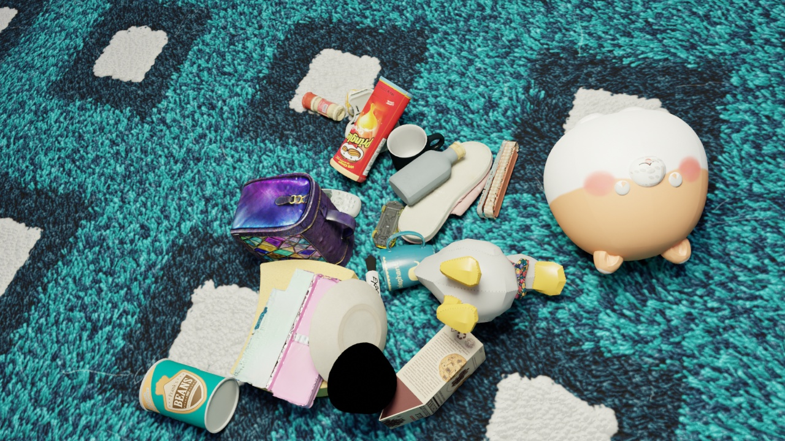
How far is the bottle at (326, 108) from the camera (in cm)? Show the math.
Edges: (302, 97), (345, 116)
True size across the line of sight ≈ 11.2 cm
Apparent size = √((345 - 302)² + (116 - 97)²) = 47 px
Focal length ≈ 560 px
Depth = focal length · true size / apparent size = 560 · 11.2 / 47 = 133.4 cm
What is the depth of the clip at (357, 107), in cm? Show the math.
Edges: (362, 89), (379, 152)
True size across the line of sight ≈ 14.7 cm
Apparent size = √((379 - 362)² + (152 - 89)²) = 65 px
Depth = focal length · true size / apparent size = 560 · 14.7 / 65 = 126.6 cm
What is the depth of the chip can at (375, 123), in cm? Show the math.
Edges: (396, 85), (345, 176)
True size across the line of sight ≈ 22.2 cm
Apparent size = √((396 - 345)² + (176 - 85)²) = 104 px
Depth = focal length · true size / apparent size = 560 · 22.2 / 104 = 119.5 cm
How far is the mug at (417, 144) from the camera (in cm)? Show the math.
Edges: (392, 162), (443, 137)
True size across the line of sight ≈ 12.2 cm
Apparent size = √((443 - 392)² + (162 - 137)²) = 57 px
Depth = focal length · true size / apparent size = 560 · 12.2 / 57 = 119.9 cm
